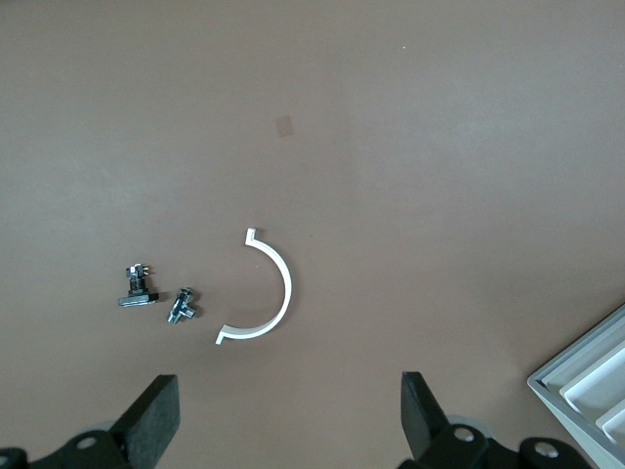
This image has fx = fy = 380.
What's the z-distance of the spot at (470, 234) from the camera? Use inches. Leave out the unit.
23.3

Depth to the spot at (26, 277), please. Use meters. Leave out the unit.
0.622

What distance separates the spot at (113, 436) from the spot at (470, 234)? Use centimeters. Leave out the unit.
57.1

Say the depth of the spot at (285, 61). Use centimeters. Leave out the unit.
57.3

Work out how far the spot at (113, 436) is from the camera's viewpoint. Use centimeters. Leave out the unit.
11.2

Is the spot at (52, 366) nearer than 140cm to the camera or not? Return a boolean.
True

